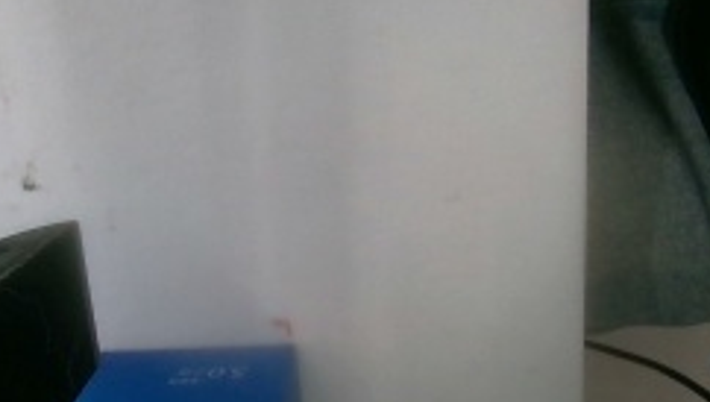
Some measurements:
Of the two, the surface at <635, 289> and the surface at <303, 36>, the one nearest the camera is the surface at <303, 36>.
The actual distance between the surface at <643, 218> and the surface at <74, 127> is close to 31 cm.
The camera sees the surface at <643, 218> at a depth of 37 cm.
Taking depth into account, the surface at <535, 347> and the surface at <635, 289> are 11 cm apart.
